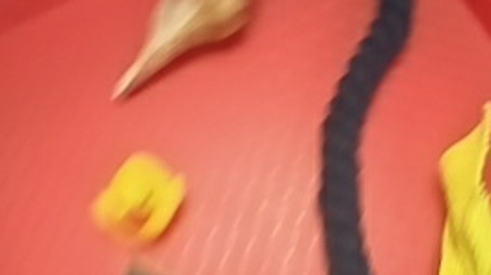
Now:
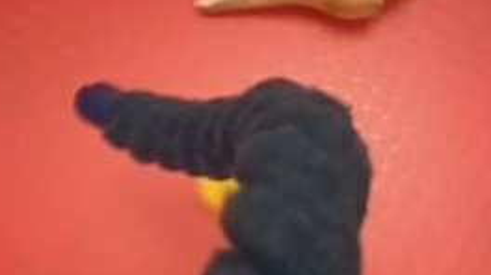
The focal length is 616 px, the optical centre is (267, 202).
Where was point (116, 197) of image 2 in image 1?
[34, 236]
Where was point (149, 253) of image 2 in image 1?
out of view
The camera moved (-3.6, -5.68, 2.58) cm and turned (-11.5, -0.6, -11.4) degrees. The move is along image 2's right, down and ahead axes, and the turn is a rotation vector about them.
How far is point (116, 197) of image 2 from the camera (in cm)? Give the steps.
Same point in image 1: (34, 236)
Lens distortion: small
Corrected for the turn = (34, 236) rotated by (11.5, 0.6, 11.4) degrees = (48, 66)
Shift in y = 66 - 197 = -131 px
Pixels from centre = 66 - 202 = -136 px
Depth = (focal length × move down - pixels from centre × move ahead) / shift = (616 × (-5.68) - (-136) × 2.58) / (-131) = (-3498.88 - (-350.88)) / (-131) = -3148 / (-131) = 24.0 cm
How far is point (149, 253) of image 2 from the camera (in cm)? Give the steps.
Same point in image 1: out of view, so can't triangulate
Depth by eye ≈ 23.6 cm
